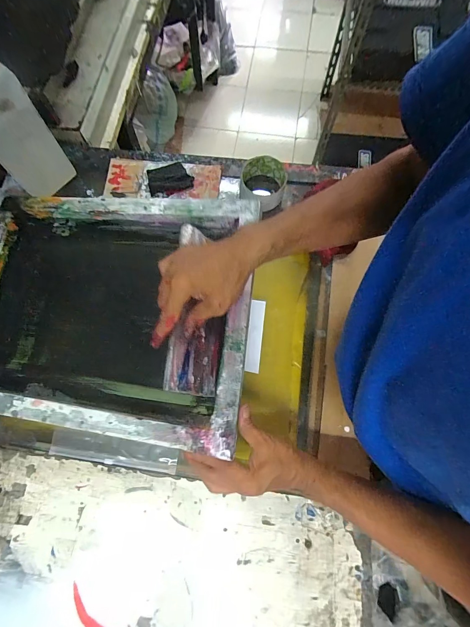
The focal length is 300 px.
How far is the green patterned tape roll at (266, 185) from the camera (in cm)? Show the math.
Edge pixels: (263, 155), (263, 215)
Actual size ≈ 10.8 cm
Size in pixels = 215 - 155 = 60 px
Depth = focal length · actual size / size in pixels = 300 · 10.8 / 60 = 54.0 cm
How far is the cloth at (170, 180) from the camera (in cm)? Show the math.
Edge pixels: (148, 188), (193, 176)
Actual size ≈ 8.8 cm
Size in pixels = √((193 - 148)² + (188 - 176)²) = 47 px
Depth = focal length · actual size / size in pixels = 300 · 8.8 / 47 = 56.2 cm
